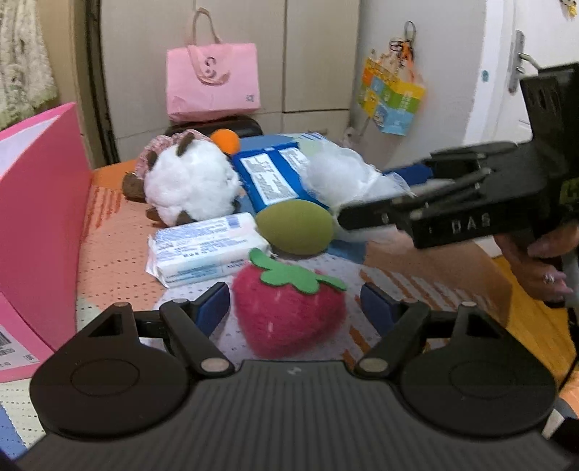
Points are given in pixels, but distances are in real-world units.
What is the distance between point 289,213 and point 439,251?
138 mm

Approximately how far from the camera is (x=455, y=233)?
105 mm

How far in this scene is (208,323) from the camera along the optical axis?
116 millimetres

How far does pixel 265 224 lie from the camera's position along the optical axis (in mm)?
184

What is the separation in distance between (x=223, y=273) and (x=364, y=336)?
0.103m

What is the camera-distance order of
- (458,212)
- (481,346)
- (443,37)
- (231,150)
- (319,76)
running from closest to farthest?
1. (481,346)
2. (458,212)
3. (231,150)
4. (443,37)
5. (319,76)

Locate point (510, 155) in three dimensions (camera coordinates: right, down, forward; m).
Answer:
(0.157, -0.049, 0.142)

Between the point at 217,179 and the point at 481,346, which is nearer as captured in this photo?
the point at 481,346

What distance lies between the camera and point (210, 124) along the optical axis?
83.5 cm

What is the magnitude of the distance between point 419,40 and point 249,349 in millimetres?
989

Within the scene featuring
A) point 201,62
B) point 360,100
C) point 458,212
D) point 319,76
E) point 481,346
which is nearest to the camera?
point 481,346

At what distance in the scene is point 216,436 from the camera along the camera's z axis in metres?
0.037

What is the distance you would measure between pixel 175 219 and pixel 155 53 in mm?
889

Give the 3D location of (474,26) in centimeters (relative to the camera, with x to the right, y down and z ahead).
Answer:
(51.0, -55.1, 46.6)

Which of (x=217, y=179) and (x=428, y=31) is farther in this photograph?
(x=428, y=31)

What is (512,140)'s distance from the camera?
0.673 m

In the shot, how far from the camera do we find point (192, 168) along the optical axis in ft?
0.615

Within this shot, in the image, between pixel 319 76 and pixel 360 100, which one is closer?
pixel 360 100

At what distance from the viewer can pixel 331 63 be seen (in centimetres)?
101.4

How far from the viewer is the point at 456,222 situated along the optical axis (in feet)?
0.339

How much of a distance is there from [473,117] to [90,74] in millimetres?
1100

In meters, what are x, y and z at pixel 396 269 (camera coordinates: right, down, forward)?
(0.080, 0.035, 0.194)

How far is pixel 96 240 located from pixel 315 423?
0.244 m
